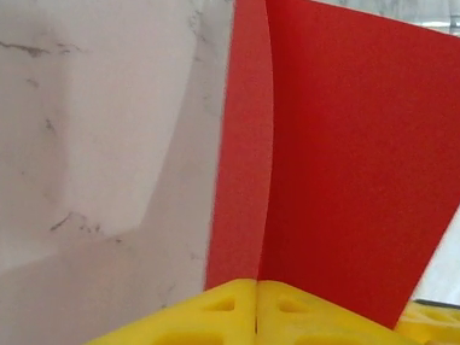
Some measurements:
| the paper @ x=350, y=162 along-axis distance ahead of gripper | 2.6cm. |
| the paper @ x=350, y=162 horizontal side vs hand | Right. |
